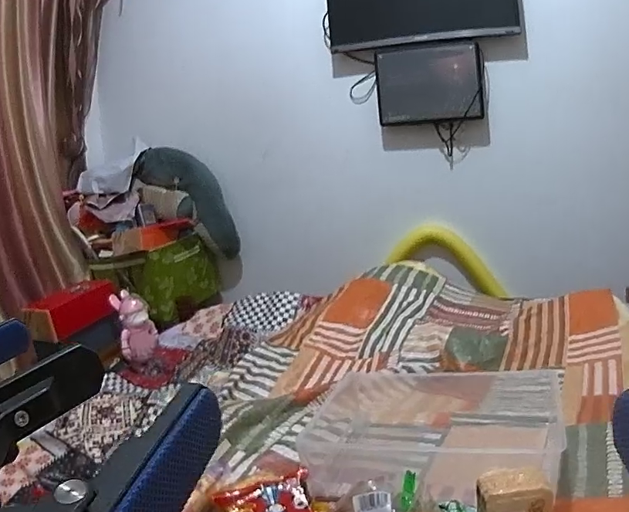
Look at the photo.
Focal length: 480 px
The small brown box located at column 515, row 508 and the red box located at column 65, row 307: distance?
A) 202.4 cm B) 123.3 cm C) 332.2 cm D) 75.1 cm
B
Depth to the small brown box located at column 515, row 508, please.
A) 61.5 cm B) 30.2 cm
B
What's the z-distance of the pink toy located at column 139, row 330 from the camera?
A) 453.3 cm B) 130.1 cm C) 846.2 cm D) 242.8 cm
B
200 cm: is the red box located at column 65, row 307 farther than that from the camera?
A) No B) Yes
A
